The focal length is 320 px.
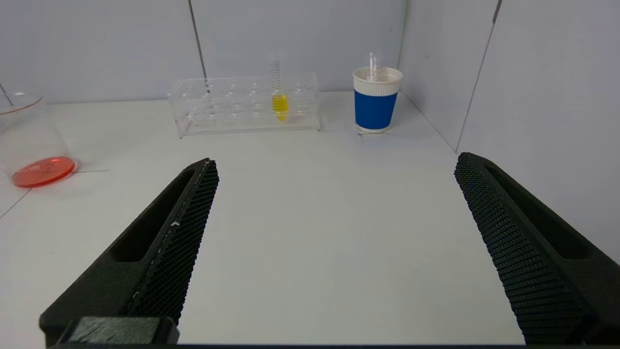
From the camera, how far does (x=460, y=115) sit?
1.468ft

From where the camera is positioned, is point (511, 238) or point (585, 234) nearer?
point (511, 238)

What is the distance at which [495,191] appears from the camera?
3.85 inches

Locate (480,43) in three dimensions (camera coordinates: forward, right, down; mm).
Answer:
(387, 208, -166)

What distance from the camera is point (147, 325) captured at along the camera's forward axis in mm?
61

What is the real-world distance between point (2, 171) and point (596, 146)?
695 mm

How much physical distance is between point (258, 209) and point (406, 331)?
0.204m

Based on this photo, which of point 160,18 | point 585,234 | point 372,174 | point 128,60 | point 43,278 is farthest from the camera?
point 128,60

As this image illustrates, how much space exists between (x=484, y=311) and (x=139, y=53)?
0.688m

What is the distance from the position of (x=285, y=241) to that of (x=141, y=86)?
1.695ft

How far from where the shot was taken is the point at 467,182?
0.383 ft

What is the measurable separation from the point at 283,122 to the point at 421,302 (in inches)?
13.68

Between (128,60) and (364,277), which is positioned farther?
(128,60)

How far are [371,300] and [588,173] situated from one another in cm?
20.9

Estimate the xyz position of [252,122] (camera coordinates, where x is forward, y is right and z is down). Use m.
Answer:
(0.517, -0.099, -0.092)

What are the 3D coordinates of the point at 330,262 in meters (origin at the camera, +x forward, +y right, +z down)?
(0.310, 0.017, 0.082)

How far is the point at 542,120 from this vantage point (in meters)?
0.301

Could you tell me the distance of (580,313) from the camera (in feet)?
0.214

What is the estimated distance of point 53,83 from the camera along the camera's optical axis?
628 millimetres

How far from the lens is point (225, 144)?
0.497 meters

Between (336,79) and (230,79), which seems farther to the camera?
(336,79)

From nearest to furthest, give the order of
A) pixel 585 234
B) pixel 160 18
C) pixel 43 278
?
pixel 585 234 → pixel 43 278 → pixel 160 18

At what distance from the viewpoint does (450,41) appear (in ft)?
1.512
